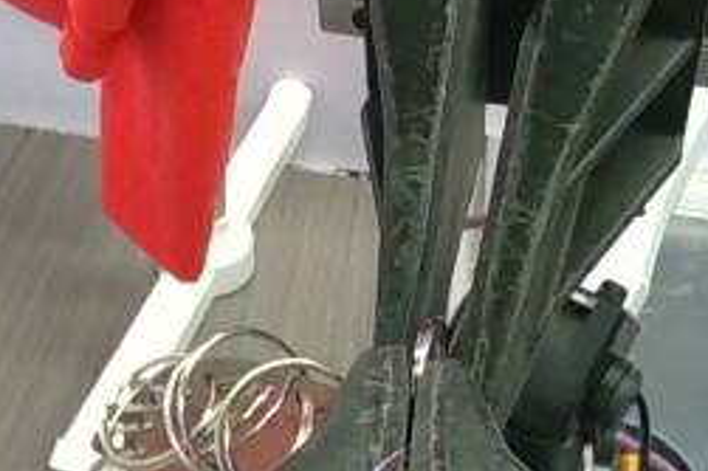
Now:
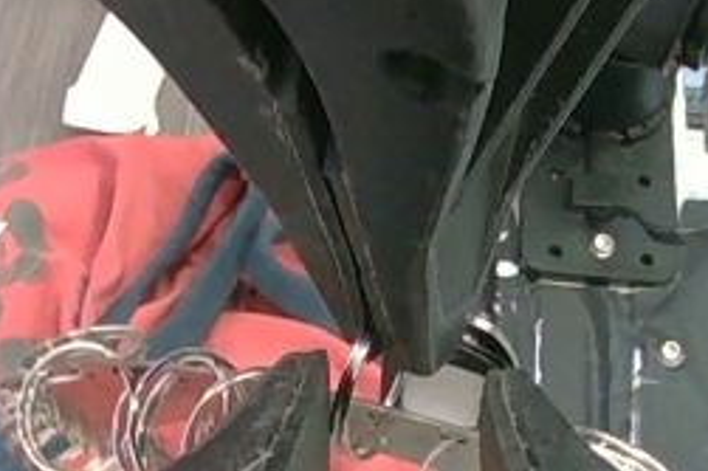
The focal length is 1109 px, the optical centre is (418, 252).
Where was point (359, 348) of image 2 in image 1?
moved
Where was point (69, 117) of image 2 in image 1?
[55, 462]
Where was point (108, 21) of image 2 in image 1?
[98, 385]
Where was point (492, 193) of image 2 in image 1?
moved
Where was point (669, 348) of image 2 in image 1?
out of view
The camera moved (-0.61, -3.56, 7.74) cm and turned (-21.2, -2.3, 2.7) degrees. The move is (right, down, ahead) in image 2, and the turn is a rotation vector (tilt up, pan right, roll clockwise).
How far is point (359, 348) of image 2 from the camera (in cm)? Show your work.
Match in image 1: it moved, so can't triangulate
Depth by eye ≈ 15.2 cm
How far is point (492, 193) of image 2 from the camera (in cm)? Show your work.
Match in image 1: it moved, so can't triangulate
Depth by eye ≈ 14.3 cm
